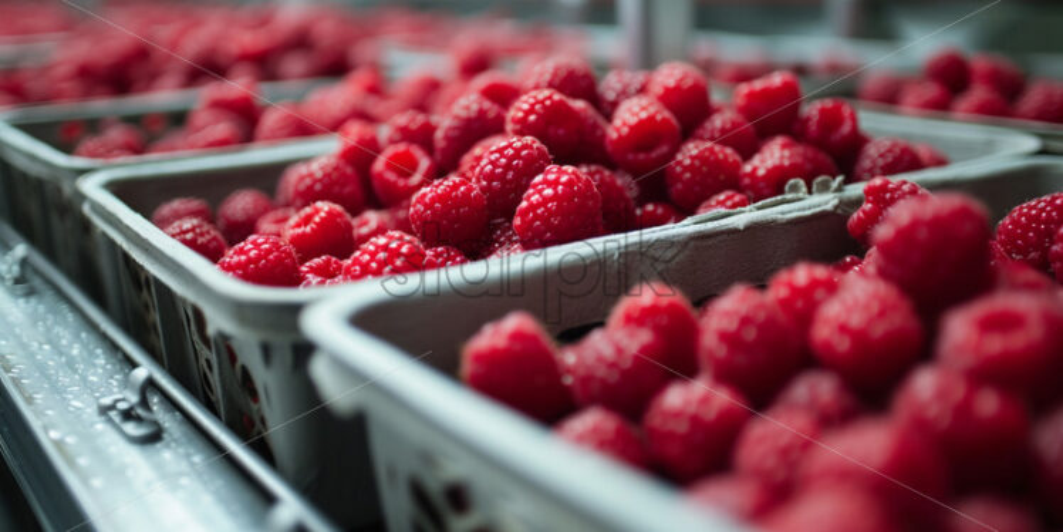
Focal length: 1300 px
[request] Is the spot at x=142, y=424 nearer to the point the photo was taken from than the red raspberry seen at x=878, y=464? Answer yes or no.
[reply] no
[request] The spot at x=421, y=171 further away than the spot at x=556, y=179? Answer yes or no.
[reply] yes
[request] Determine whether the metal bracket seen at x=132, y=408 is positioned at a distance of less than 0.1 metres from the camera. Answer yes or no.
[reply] no
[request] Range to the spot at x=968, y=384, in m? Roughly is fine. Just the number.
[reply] 0.20
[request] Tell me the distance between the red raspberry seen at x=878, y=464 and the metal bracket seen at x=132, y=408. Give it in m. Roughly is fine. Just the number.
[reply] 0.17
